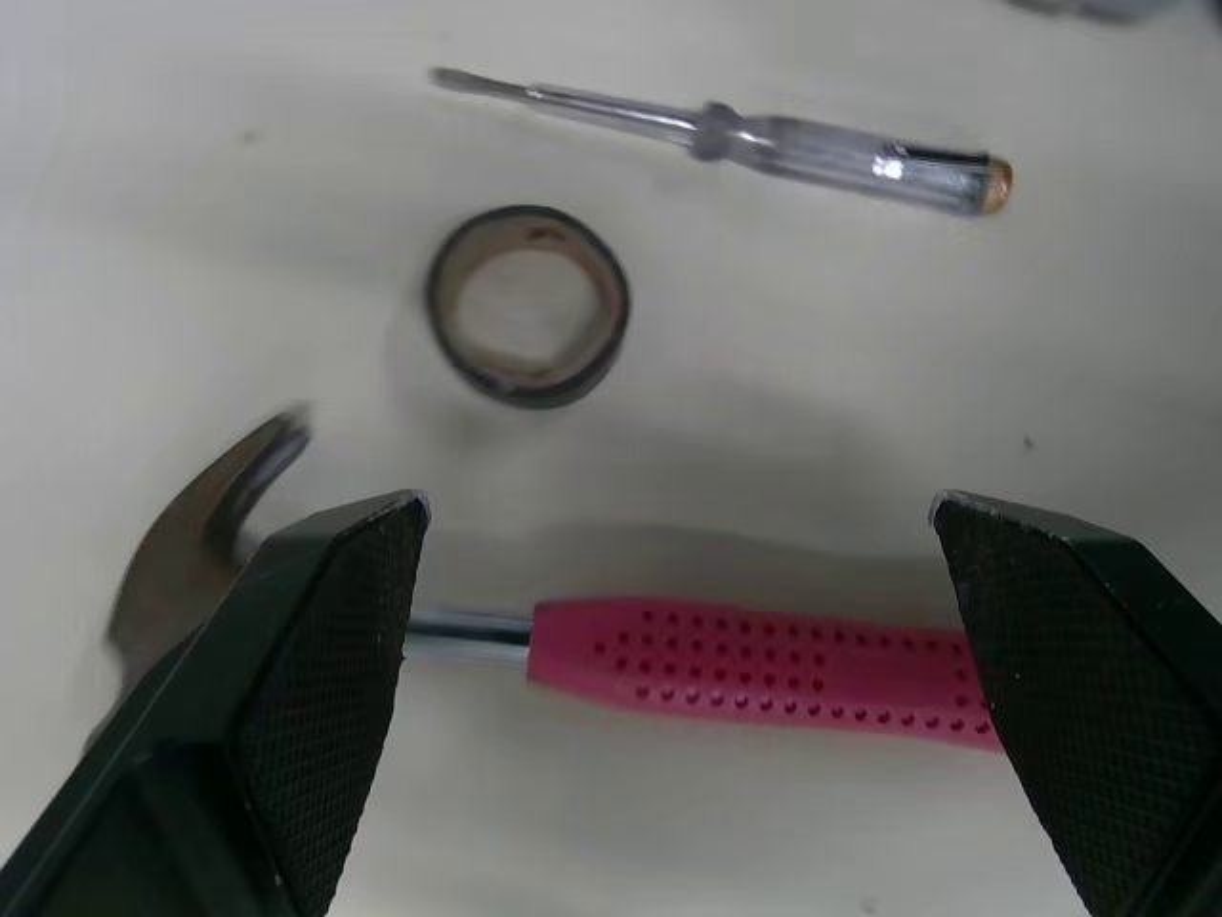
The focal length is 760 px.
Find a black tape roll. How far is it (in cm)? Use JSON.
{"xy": [524, 228], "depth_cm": 15.8}
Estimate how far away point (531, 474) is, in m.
0.150
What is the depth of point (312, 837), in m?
0.066
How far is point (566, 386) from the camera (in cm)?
15.3
